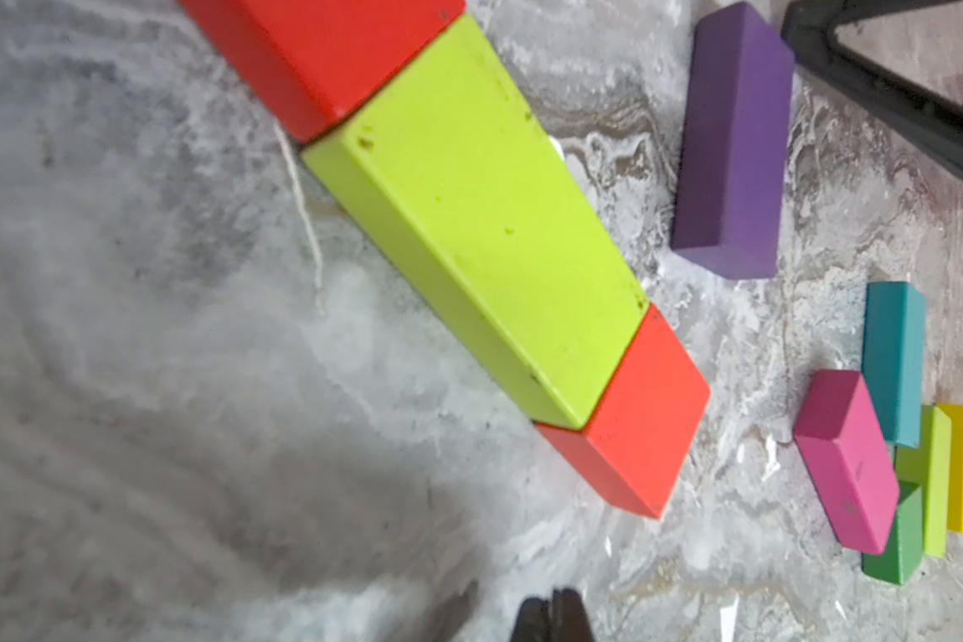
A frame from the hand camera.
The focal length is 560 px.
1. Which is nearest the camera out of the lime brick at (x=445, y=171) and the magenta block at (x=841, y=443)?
the lime brick
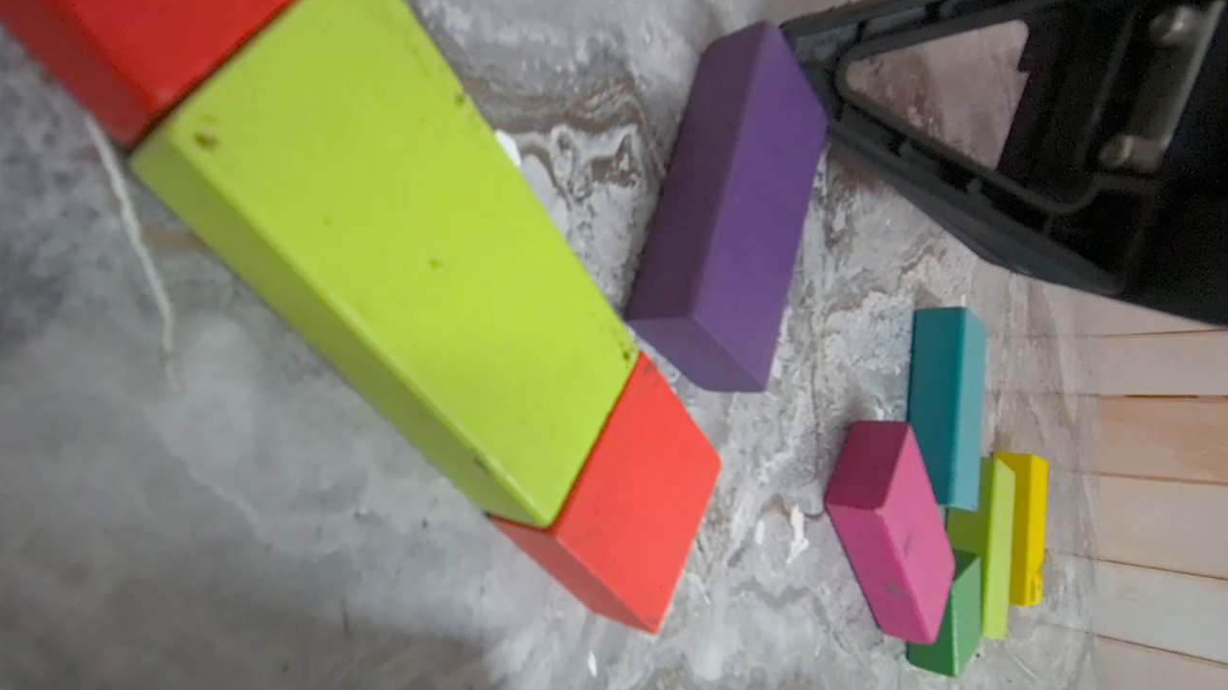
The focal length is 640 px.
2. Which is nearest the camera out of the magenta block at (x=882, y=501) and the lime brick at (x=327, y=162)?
the lime brick
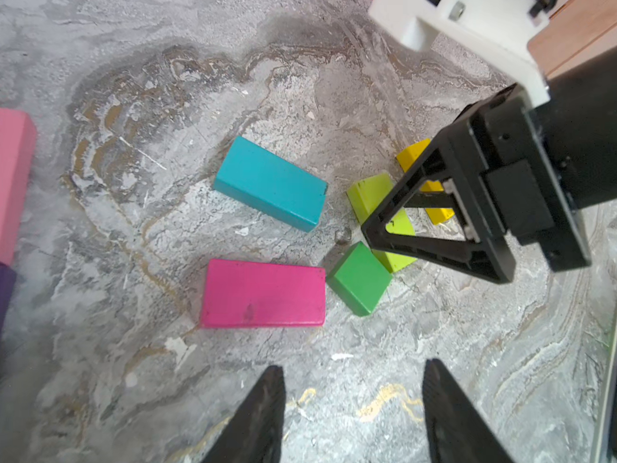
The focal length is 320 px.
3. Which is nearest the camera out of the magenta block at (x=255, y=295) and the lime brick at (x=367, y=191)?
the magenta block
